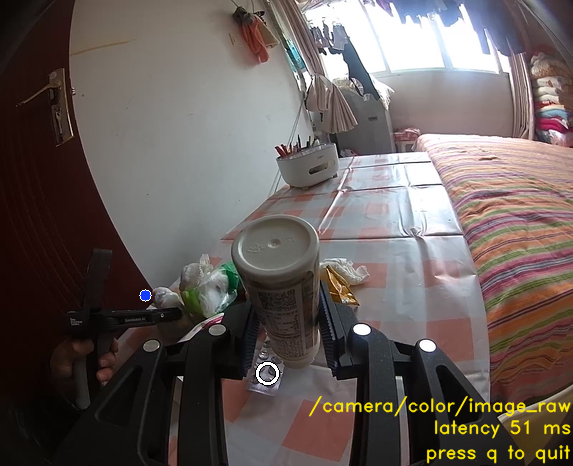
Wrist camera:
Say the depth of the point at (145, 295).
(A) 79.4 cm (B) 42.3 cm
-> B
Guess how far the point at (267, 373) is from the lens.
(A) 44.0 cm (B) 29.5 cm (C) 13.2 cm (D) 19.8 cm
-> D
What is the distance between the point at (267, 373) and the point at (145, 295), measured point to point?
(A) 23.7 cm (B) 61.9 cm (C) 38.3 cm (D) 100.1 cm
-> C
